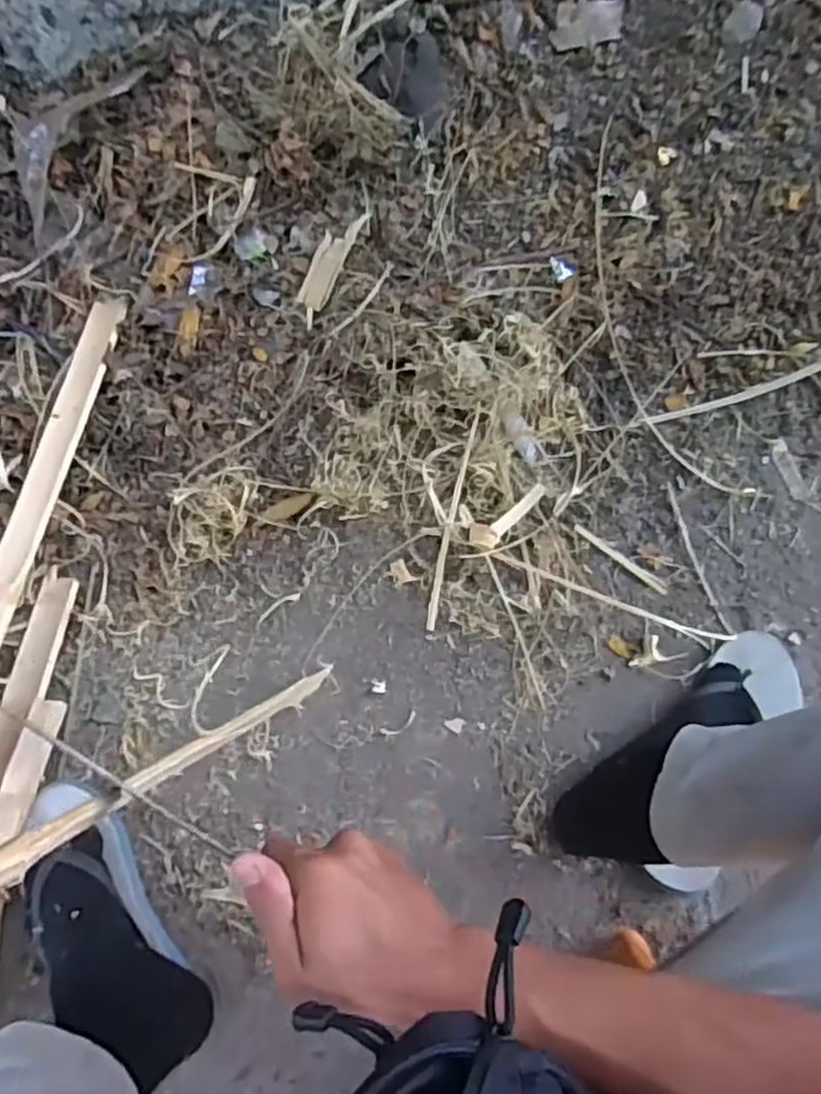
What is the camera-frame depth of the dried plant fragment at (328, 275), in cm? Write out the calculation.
Opposite edges: (366, 212), (308, 327)
True span across the line of sight: about 13.2 cm
Span in pixels = sqrt((366 - 308)^2 + (327 - 212)^2) = 129 px
Focal length: about 720 px
Distance = focal length * true span / span in pixels = 720 * 13.2 / 129 = 73.7 cm
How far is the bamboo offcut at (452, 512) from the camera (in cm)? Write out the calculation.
Opposite edges: (475, 416), (427, 633)
True span across the line of sight: about 22.7 cm
Span in pixels = sqrt((475 - 427)^2 + (633 - 416)^2) = 222 px
Distance = focal length * true span / span in pixels = 720 * 22.7 / 222 = 73.6 cm
